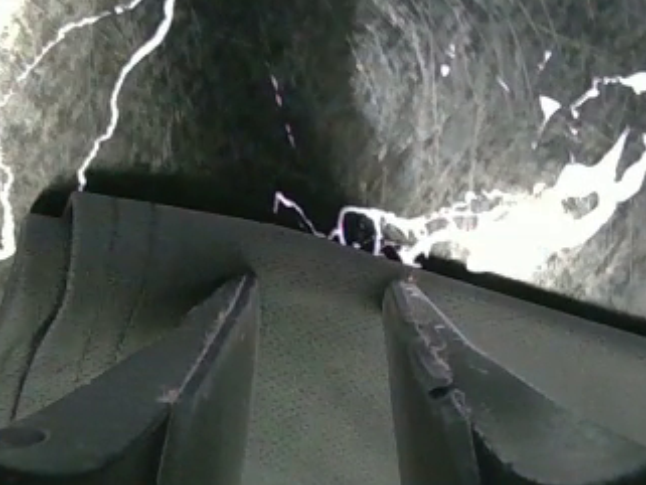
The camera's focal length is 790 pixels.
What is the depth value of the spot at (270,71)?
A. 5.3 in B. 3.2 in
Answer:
A.
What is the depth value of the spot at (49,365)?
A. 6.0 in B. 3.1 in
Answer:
A.
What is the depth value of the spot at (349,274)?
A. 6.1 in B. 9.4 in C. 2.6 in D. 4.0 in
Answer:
A.
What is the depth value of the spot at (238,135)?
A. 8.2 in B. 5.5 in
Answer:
B.
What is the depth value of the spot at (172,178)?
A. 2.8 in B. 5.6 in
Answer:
B.
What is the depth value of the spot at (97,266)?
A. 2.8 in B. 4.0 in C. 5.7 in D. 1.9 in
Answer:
C.
